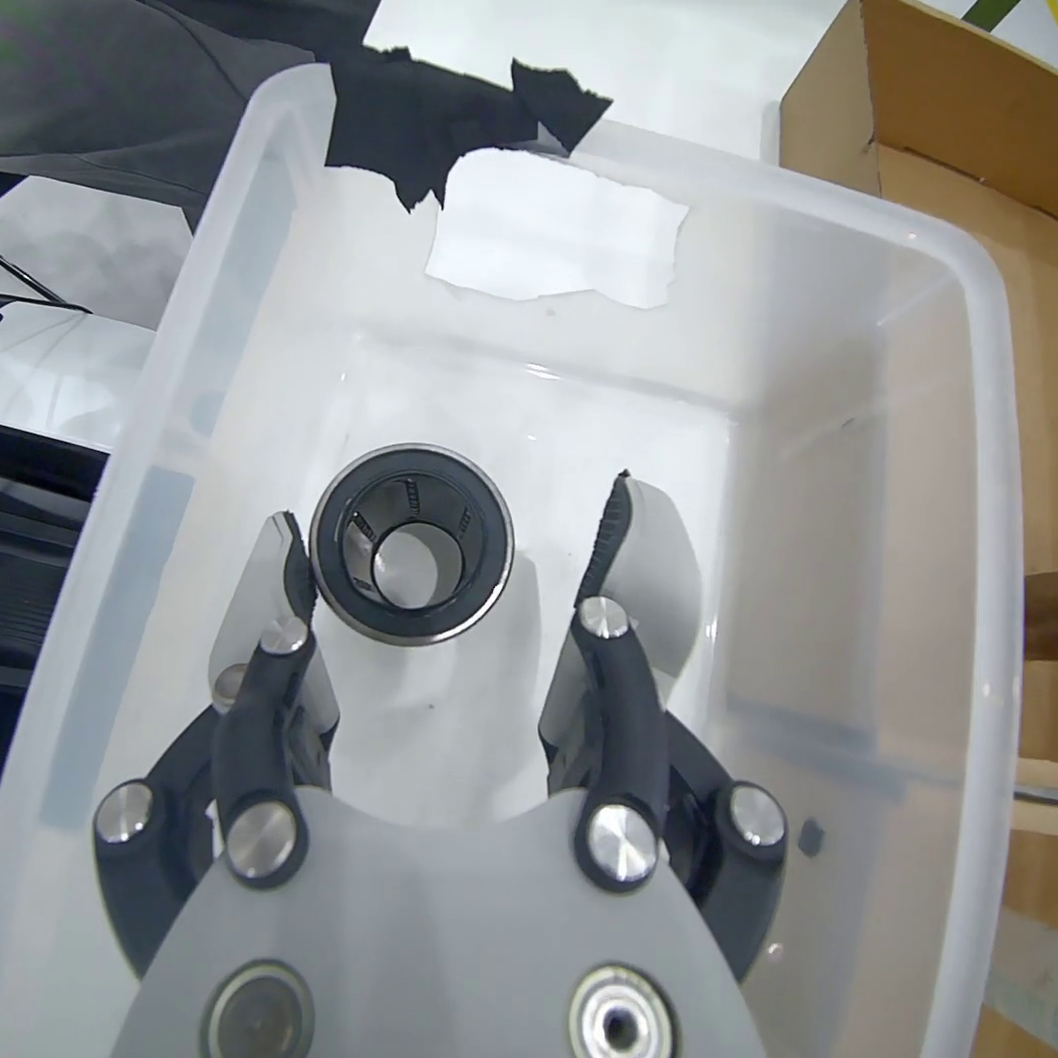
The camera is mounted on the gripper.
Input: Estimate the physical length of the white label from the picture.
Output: ~71 millimetres.
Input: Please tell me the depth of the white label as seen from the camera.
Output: ~144 millimetres.
